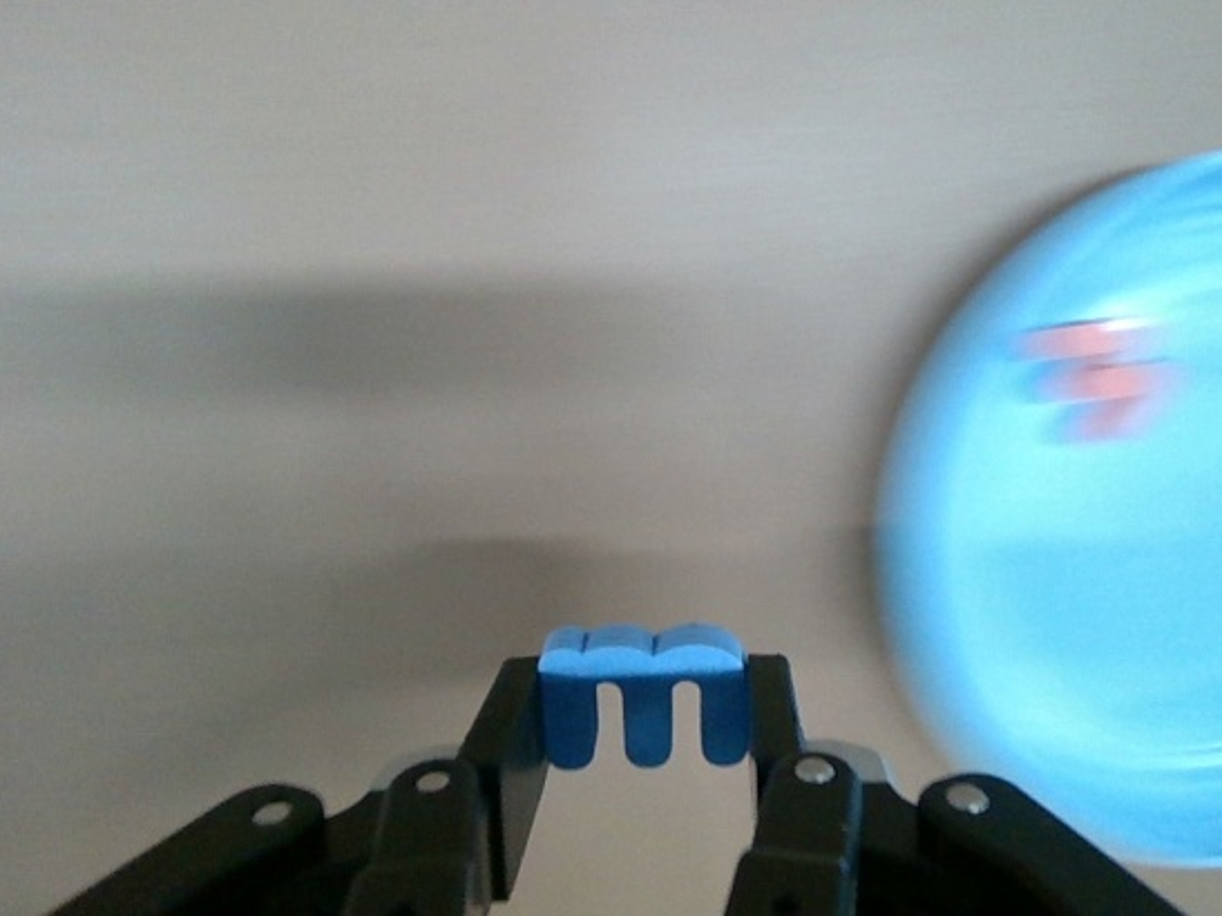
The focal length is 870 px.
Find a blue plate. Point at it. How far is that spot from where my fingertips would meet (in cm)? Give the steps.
Where the fingertips would meet: at (645, 698), depth ≈ 16.4 cm
Blue plate: at (1147, 519), depth ≈ 24.1 cm
Forward = object depth - fingertip depth = 24.1 - 16.4 = 7.7 cm
Right of the fingertips ≈ 13.5 cm
Down from the fingertips ≈ -2.2 cm
Total distance = √(forward² + right² + down²) = √(7.7² + 13.5² + (-2.2)²) = 15.7 cm
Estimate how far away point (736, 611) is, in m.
0.242
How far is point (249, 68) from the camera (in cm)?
21.1
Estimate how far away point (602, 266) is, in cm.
22.5
